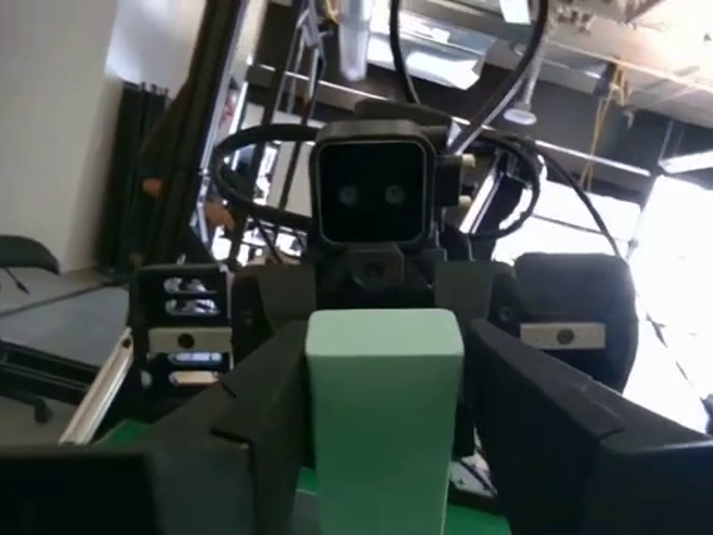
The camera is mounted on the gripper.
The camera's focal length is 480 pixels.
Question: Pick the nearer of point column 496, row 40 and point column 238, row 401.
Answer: Point column 238, row 401

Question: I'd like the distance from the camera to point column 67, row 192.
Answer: About 335.7 cm

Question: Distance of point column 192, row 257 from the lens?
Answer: About 53.7 cm

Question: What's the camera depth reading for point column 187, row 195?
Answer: About 52.7 cm

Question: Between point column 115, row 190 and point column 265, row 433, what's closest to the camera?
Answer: Point column 265, row 433

